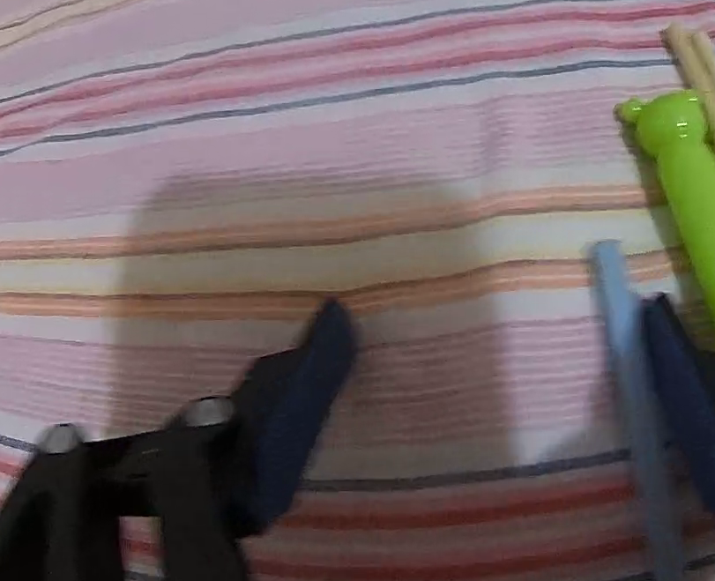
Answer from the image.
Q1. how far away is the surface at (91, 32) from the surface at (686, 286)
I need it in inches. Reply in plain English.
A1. Straight-line distance, the surface at (686, 286) to the surface at (91, 32): 9.6 inches.

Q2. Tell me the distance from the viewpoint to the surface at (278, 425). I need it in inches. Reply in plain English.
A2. From the viewpoint of this photo, the surface at (278, 425) is 3.4 inches away.

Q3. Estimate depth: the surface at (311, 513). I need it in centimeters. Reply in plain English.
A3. In this image, the depth of the surface at (311, 513) is roughly 11.4 centimeters.

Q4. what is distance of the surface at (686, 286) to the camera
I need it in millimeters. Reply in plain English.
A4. In this image, the depth of the surface at (686, 286) is roughly 109 millimeters.

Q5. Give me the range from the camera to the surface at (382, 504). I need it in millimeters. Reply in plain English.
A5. The surface at (382, 504) lies at roughly 111 millimeters from the camera.

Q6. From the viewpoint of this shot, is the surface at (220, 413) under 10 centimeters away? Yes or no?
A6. Yes.

